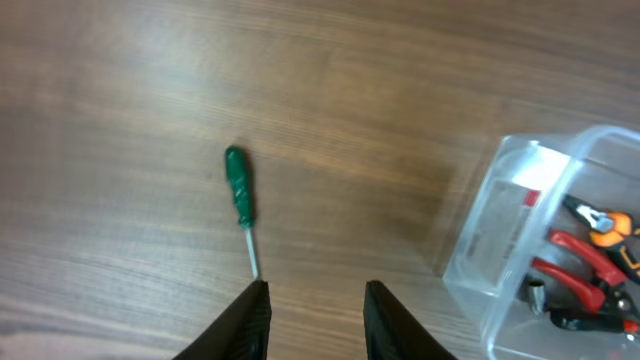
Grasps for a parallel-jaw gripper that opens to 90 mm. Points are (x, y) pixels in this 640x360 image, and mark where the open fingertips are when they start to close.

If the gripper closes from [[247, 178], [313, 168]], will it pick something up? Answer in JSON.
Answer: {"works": false, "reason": "finger_hits_object"}

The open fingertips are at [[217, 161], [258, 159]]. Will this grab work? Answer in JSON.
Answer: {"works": true}

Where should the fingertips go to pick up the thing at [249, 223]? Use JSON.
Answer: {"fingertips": [[220, 189], [262, 184]]}

